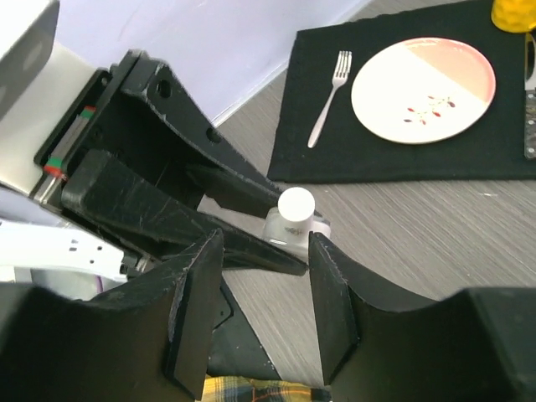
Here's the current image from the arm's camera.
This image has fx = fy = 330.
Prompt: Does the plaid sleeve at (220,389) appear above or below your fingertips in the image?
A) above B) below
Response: B

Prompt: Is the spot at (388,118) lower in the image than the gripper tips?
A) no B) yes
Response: A

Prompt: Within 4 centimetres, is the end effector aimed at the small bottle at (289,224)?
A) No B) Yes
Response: B

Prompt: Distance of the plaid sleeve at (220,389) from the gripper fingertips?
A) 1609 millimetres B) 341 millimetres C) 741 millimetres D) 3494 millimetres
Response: B

